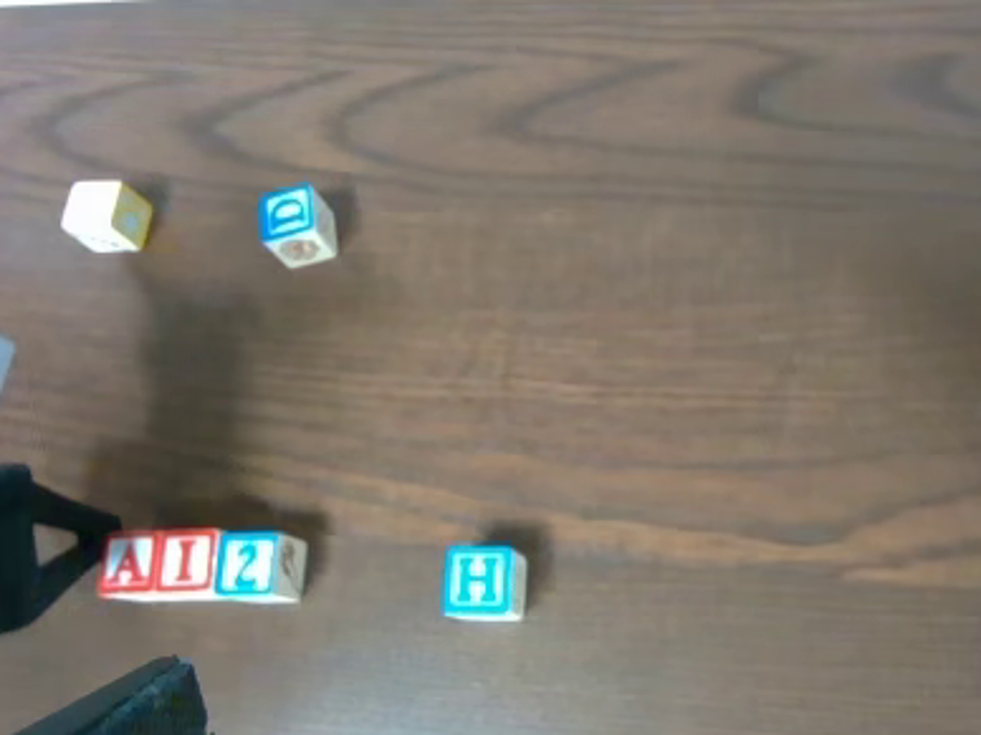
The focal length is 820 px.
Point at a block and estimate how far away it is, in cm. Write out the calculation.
Pixel: (104, 210)
Endpoints: (106, 180), (106, 251)
Size in pixels = 251 - 180 = 71 px
Actual size ≈ 3.9 cm
Distance = focal length × actual size / size in pixels = 820 × 3.9 / 71 = 45.0 cm
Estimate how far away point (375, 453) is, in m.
0.421
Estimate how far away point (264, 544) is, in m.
0.382
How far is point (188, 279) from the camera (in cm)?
47.0
